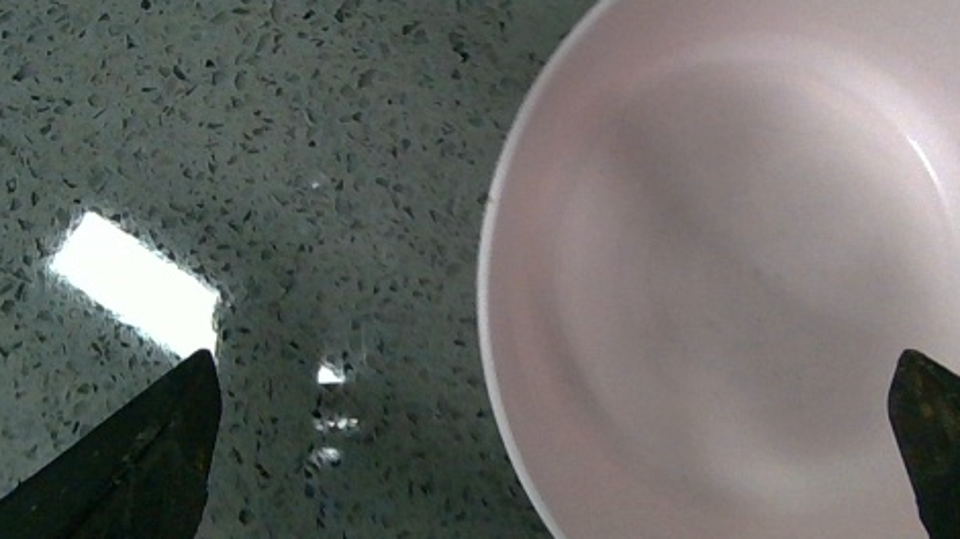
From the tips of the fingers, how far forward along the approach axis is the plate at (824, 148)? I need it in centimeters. Approx. 7.0 cm.
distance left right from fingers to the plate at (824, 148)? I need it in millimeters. That's 62 mm right.
